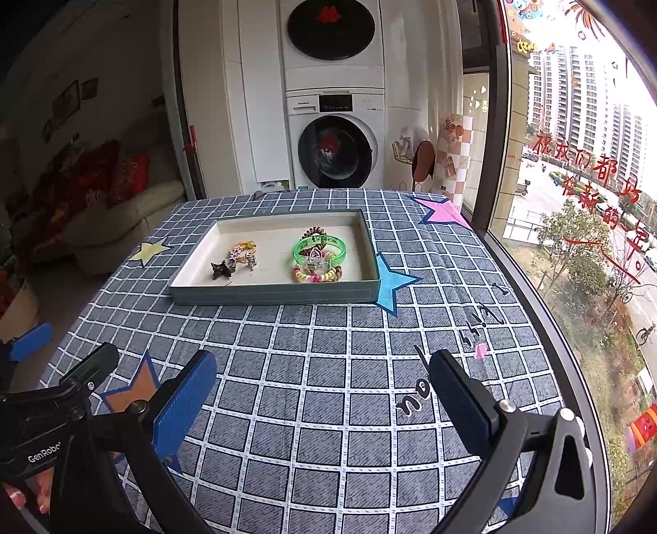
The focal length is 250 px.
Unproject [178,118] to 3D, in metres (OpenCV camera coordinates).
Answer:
(-0.797, -0.902, 1.022)

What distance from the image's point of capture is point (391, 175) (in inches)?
57.85

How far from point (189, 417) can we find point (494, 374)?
0.923ft

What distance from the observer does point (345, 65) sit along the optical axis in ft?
3.432

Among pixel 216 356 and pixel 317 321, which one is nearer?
pixel 216 356

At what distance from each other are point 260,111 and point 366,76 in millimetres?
678

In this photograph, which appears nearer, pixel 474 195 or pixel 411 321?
pixel 411 321

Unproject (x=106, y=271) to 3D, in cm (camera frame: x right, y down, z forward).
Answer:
(-138.3, -6.1, 119.4)

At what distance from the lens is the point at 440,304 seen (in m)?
0.302

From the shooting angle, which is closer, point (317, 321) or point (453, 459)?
point (453, 459)

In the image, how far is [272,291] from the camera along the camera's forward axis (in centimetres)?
30.6

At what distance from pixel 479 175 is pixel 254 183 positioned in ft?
4.538

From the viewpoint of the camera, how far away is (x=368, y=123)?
1.277m

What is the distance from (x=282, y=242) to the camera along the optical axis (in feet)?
1.426

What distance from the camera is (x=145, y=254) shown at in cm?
45.9

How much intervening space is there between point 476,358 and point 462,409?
0.208m

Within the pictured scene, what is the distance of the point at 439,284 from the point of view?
1.083 feet

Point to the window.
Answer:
(575, 123)

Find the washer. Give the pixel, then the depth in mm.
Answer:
(335, 148), 1322 mm
